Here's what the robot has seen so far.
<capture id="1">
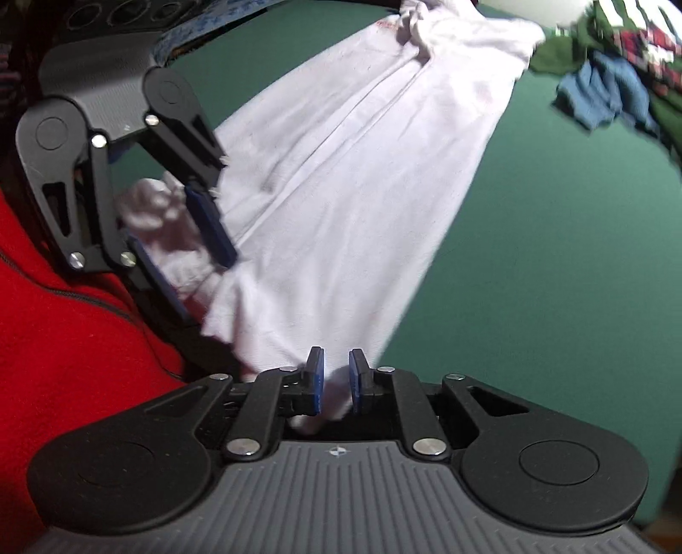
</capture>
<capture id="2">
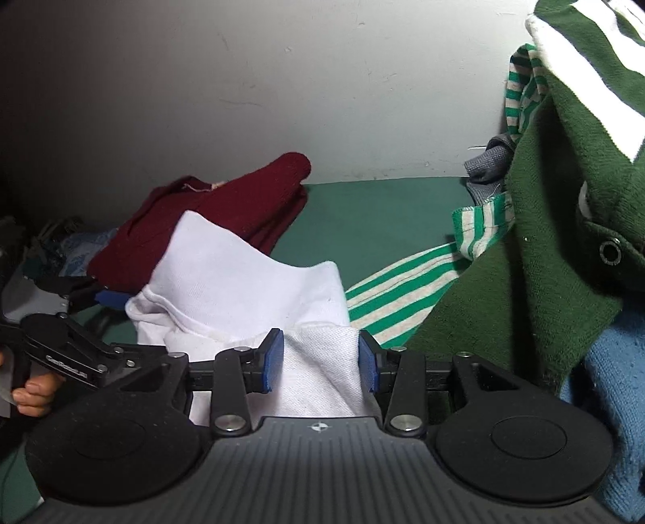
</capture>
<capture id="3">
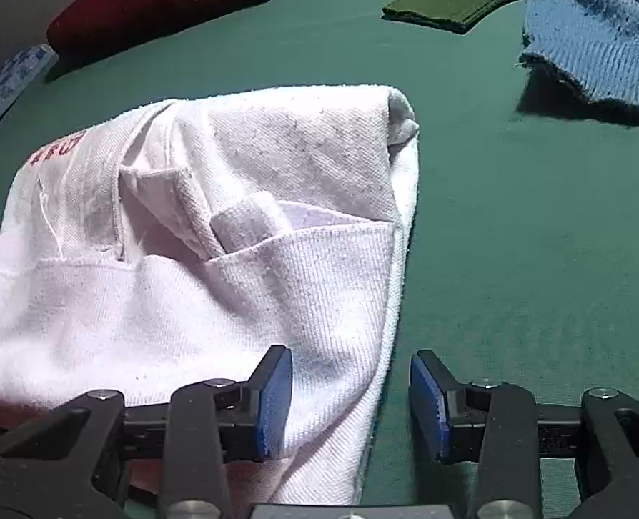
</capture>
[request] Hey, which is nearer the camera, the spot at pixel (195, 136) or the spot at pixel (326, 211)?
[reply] the spot at pixel (326, 211)
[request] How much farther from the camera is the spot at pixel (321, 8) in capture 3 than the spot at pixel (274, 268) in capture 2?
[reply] 4.4 inches
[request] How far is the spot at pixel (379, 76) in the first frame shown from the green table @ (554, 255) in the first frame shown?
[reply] 10.0 inches
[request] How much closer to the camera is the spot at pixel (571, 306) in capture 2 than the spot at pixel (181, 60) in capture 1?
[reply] 12.4 inches
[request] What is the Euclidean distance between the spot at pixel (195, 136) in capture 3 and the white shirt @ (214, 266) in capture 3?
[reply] 2.5 inches
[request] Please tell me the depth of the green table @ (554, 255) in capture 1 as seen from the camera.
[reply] 7.7 inches
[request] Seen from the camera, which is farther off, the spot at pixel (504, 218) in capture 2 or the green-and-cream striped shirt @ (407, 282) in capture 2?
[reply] the green-and-cream striped shirt @ (407, 282) in capture 2
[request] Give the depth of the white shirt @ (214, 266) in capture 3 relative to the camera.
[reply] 7.5 inches
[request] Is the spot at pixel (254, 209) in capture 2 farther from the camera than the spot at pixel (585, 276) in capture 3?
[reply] yes
